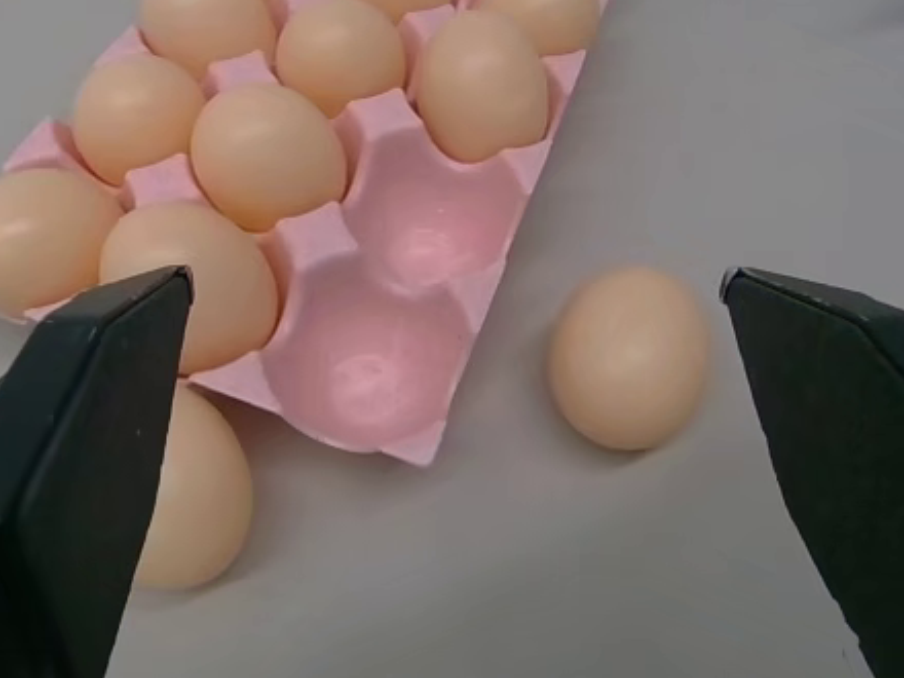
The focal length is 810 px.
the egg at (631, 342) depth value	18.2 centimetres
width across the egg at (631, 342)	3.6 centimetres
